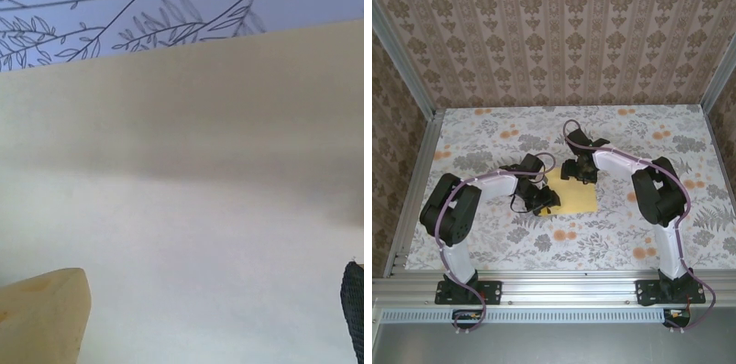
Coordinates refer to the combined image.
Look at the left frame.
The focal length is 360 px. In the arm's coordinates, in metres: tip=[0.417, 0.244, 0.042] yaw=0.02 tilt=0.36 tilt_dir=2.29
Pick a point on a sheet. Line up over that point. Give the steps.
Sheet: at (194, 202)
Where the gripper would land: (235, 238)
Error right in the image ≈ -0.015 m
Error up in the image ≈ 0.012 m
Image right, in the arm's axes = (cos(yaw), sin(yaw)) = (cos(0.02), sin(0.02)) = (1.000, 0.020)
Image up, in the arm's axes = (-sin(yaw), cos(yaw)) = (-0.020, 1.000)
Move = error right · image right + error up · image up = -0.015 · (1.000, 0.020) + 0.012 · (-0.020, 1.000) = (-0.015, 0.012) m
New position = tip + move = (0.417, 0.244) + (-0.015, 0.012) = (0.402, 0.256) m
Length of the move = √((-0.015)² + 0.012²) = 0.019 m
Lined up before the move (within 0.02 m)? 0.019 < 0.02, so yes
